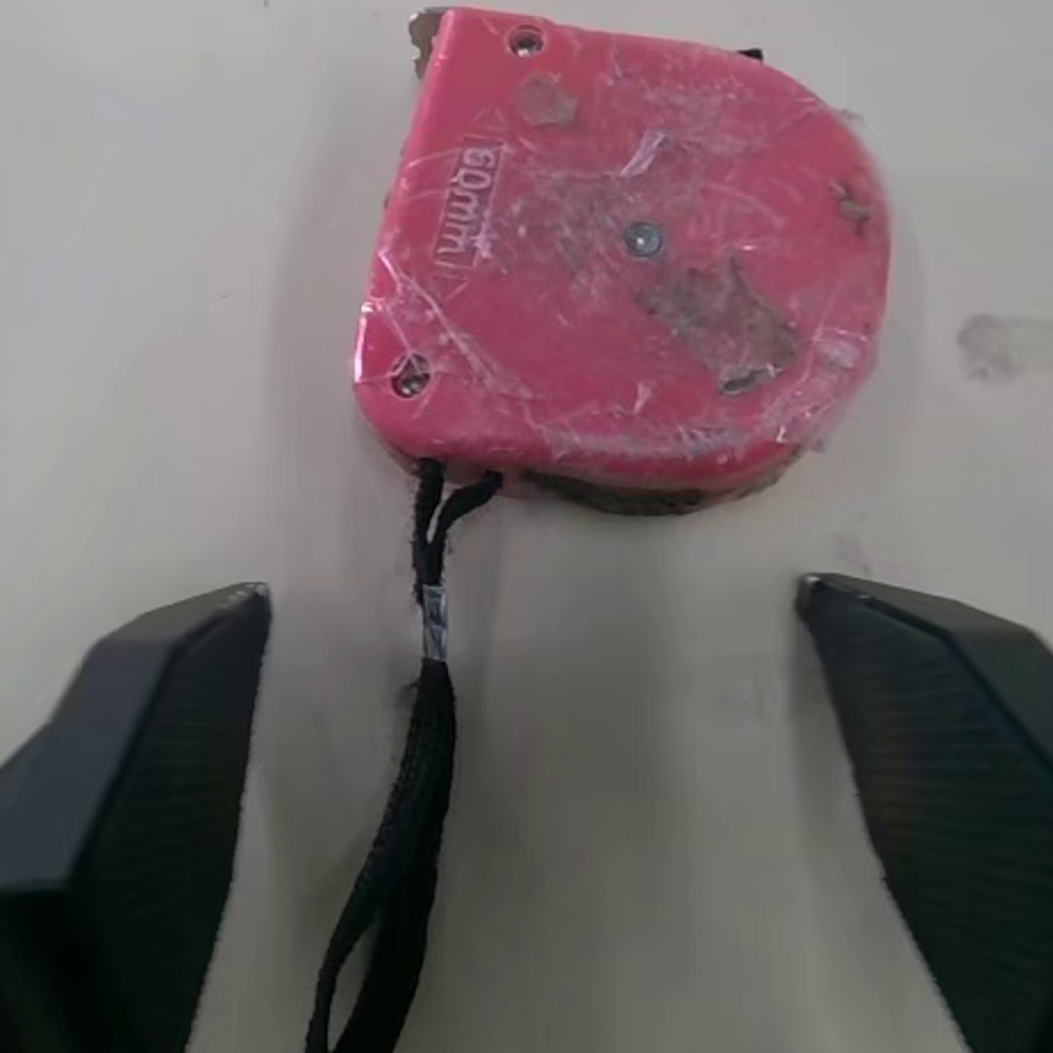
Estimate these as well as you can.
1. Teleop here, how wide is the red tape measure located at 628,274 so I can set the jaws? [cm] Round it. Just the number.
6
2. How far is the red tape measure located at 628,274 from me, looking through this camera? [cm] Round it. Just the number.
10
